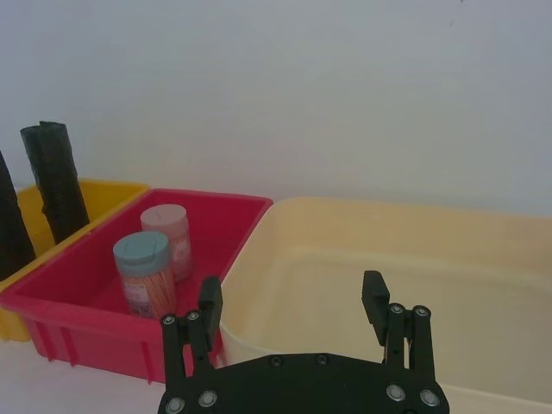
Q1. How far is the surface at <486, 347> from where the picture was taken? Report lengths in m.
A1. I'd say 0.316 m.

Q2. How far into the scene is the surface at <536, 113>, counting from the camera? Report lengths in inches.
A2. That's 16.6 in.

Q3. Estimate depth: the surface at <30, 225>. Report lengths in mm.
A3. Depth: 478 mm.

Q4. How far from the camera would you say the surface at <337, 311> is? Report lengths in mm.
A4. 356 mm from the camera.

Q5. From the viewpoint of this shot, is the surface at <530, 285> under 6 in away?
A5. no

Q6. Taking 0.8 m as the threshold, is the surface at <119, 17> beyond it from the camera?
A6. no

